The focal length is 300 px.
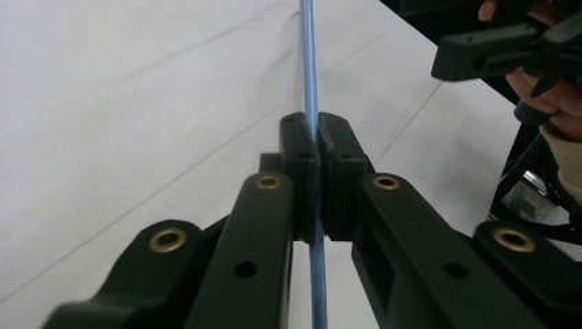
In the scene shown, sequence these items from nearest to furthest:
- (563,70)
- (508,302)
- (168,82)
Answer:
(508,302), (563,70), (168,82)

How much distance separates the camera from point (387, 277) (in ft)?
0.24

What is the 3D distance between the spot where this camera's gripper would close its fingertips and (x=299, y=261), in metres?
0.11

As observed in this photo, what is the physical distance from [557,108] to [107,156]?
1.019 feet

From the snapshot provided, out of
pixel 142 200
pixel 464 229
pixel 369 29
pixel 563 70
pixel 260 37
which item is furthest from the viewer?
pixel 369 29

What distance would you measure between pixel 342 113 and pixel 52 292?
23.4 centimetres

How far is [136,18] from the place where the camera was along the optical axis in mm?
244

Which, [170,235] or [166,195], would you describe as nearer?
[170,235]

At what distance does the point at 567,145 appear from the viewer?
0.745 feet

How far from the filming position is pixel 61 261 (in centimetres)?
14.8

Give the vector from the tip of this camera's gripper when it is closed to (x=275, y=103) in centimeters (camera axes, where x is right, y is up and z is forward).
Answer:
(-1.8, 4.7, 14.2)

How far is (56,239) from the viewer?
0.15 meters

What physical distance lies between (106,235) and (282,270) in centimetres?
14.7

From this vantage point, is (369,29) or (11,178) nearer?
(11,178)

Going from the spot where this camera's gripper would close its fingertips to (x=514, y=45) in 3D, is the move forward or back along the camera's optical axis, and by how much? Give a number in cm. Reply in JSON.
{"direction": "forward", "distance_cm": 2.9}

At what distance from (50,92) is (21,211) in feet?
0.26

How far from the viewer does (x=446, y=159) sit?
0.29 metres

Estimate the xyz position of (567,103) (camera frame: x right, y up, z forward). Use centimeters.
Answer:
(17.5, 3.9, 18.8)

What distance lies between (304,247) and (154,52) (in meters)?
0.19

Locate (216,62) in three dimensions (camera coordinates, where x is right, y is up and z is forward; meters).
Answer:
(-0.063, 0.086, 0.250)

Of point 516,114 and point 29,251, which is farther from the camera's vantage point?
point 516,114

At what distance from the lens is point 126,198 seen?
0.569 ft

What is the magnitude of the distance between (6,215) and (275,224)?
16.4 centimetres

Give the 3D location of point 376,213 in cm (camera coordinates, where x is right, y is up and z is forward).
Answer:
(2.0, -1.1, 7.0)

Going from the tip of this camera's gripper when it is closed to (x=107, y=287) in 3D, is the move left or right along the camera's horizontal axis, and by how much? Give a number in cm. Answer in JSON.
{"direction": "left", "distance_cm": 3.7}

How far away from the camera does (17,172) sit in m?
0.16

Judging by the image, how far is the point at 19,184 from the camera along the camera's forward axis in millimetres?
158
